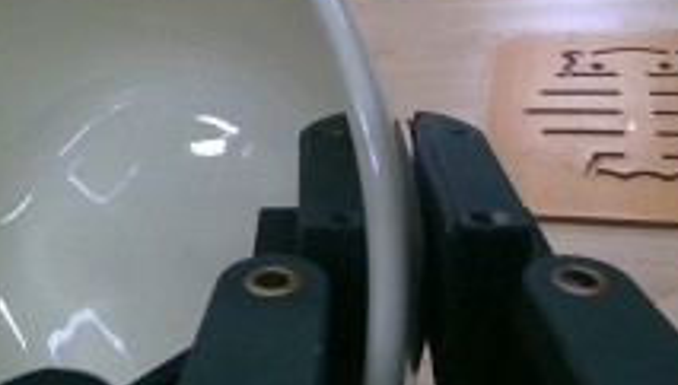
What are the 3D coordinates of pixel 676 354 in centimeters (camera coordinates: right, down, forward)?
(2.9, 1.4, 6.2)

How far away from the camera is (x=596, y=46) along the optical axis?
14.03 inches

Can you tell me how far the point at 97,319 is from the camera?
0.174 meters

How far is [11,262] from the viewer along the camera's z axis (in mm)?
181

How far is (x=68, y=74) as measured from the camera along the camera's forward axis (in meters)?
0.179

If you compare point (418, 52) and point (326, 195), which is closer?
point (326, 195)

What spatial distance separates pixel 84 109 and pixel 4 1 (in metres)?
0.033

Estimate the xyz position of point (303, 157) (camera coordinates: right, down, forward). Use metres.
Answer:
(-0.005, -0.005, 0.094)

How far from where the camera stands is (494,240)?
0.076 meters

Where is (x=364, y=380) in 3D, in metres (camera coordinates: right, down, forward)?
(0.003, 0.020, 0.077)

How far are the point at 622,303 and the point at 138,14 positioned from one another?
0.453 feet

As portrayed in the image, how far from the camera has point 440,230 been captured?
0.264 ft

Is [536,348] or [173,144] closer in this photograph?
[536,348]

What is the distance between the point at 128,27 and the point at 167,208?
1.86 inches

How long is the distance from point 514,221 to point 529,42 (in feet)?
1.034

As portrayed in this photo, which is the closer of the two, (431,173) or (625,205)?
(431,173)

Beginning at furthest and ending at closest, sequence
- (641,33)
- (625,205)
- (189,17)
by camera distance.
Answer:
(641,33) > (625,205) > (189,17)

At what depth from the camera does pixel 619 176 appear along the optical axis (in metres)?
0.288

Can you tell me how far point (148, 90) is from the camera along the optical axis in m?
0.176

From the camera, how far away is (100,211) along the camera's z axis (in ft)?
0.576

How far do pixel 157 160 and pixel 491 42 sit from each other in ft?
0.842

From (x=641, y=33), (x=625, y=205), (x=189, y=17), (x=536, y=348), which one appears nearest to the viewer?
(x=536, y=348)

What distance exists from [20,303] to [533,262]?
14.7cm
